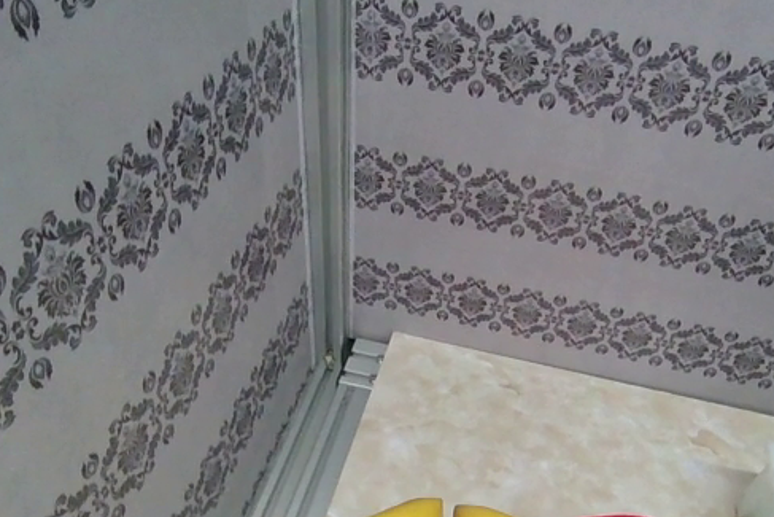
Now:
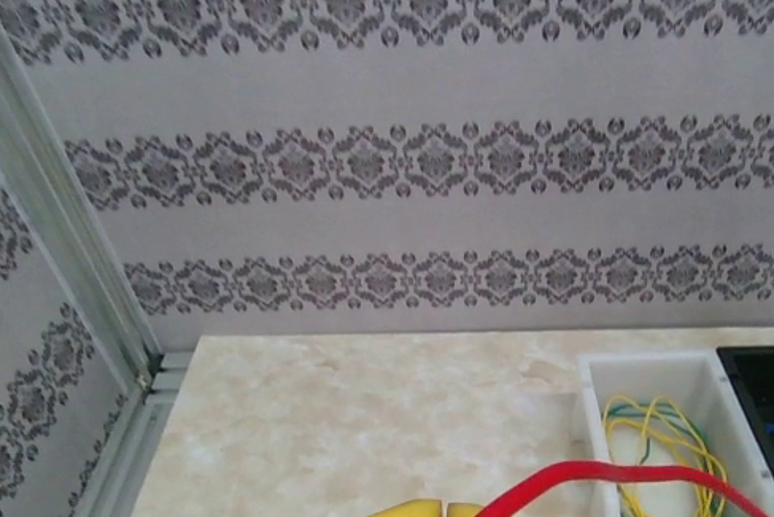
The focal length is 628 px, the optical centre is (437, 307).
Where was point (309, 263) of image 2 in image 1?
[524, 294]
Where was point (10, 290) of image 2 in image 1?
[283, 267]
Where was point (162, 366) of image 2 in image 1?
[353, 350]
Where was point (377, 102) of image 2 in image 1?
[654, 178]
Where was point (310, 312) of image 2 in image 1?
[504, 335]
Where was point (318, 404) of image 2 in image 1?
[503, 424]
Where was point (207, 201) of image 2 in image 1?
[459, 222]
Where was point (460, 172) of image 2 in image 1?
[699, 252]
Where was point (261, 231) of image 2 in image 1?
[494, 258]
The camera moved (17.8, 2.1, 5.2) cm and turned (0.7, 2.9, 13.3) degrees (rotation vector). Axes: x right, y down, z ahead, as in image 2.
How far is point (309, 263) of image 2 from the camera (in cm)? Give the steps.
Same point in image 1: (524, 294)
Lens distortion: small
Corrected for the turn = (524, 294) rotated by (-0.7, -2.9, -13.3) degrees = (488, 286)
Parallax in x = 488 − 309 = 179 px
Pixels from centre = 488 − 437 = 51 px
Depth = (focal length × move right − pixels from centre × move ahead) / parallax = (628 × 17.8 − 51 × 5.2) / 179 = (11178.4 − 265.2) / 179 = 10913.2 / 179 = 61.0 cm
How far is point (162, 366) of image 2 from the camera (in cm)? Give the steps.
Same point in image 1: (353, 350)
Lens distortion: small
Corrected for the turn = (353, 350) rotated by (-0.7, -2.9, -13.3) degrees = (334, 380)
Parallax in x = 334 − 162 = 172 px
Pixels from centre = 334 − 437 = -103 px
Depth = (focal length × move right − pixels from centre × move ahead) / parallax = (628 × 17.8 − (-103) × 5.2) / 172 = (11178.4 − (-535.6)) / 172 = 11714 / 172 = 68.1 cm
